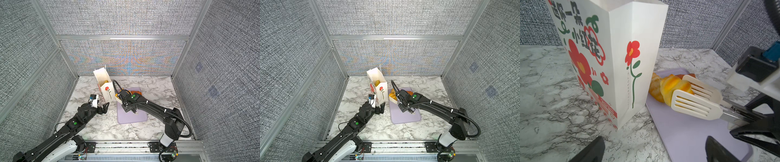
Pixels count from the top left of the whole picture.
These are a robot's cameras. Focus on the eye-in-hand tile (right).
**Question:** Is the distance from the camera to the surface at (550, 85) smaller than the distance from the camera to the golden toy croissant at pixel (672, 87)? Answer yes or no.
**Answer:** no

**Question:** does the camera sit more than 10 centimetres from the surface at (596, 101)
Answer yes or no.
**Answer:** yes

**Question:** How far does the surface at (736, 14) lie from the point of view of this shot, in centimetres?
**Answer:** That's 64.2 centimetres.

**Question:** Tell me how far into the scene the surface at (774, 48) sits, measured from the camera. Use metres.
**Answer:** The depth is 0.109 metres.

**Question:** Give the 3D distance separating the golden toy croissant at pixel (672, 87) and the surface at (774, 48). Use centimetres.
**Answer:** It comes to 14.0 centimetres.

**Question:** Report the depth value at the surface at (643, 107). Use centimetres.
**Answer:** That's 33.9 centimetres.

